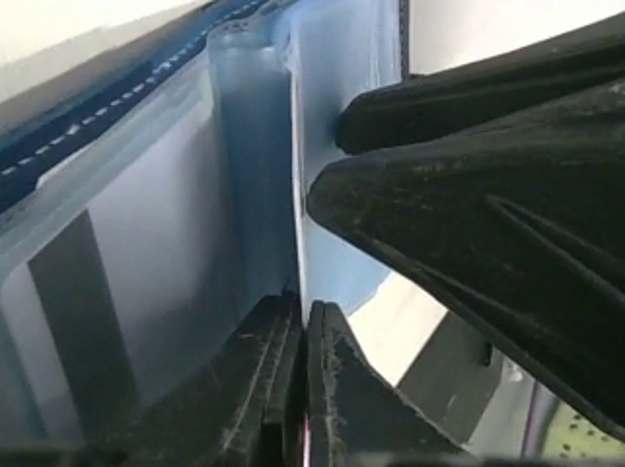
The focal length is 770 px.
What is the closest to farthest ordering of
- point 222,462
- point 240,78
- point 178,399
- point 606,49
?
point 222,462
point 178,399
point 240,78
point 606,49

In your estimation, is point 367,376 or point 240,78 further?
point 240,78

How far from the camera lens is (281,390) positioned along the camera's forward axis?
97 millimetres

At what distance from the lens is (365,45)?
0.186 meters

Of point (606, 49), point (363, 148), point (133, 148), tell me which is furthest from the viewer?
point (363, 148)

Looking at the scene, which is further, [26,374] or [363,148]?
[363,148]

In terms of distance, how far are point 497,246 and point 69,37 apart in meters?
0.085

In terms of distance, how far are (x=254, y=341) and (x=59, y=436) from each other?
0.031m

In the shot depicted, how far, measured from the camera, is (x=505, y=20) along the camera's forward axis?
0.945 feet

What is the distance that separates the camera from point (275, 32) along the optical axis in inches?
5.56

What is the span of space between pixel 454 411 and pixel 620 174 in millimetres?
283

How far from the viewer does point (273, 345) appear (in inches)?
4.39

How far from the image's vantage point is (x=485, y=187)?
14.2cm

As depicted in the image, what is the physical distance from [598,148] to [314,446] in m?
0.077

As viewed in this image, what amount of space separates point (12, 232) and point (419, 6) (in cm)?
15.2

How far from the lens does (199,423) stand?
0.275 ft

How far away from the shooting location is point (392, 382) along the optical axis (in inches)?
11.71

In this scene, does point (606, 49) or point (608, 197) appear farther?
point (606, 49)

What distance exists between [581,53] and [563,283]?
0.174 feet

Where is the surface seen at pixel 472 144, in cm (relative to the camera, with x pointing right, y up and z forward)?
(3.0, 1.7, 14.2)

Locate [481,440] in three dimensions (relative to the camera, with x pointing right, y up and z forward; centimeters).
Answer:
(10.7, -13.1, 48.1)

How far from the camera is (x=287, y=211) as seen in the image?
151 millimetres

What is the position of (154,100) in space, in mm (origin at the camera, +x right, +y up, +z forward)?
(-25, 21, 121)
